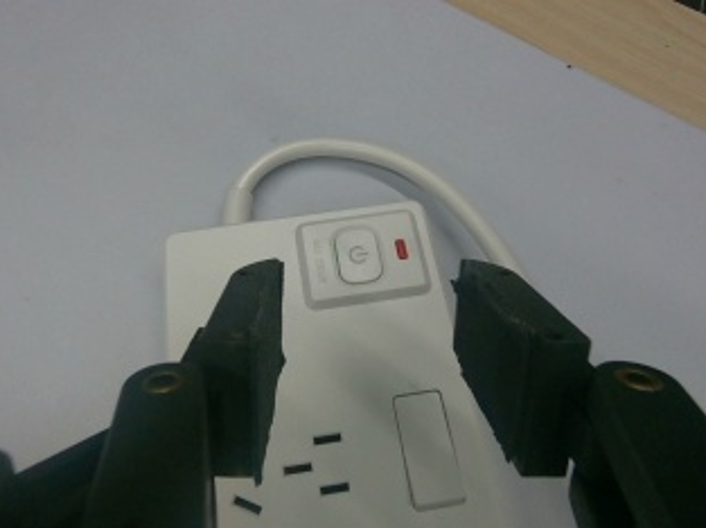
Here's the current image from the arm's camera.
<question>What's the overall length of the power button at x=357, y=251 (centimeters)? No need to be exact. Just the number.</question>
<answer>2</answer>
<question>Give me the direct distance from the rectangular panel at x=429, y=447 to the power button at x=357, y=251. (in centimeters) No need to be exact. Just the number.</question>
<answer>6</answer>
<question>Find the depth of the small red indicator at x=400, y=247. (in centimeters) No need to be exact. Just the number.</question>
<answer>15</answer>
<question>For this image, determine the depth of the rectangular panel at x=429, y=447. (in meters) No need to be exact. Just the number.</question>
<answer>0.13</answer>
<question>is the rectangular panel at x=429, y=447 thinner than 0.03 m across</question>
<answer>yes</answer>
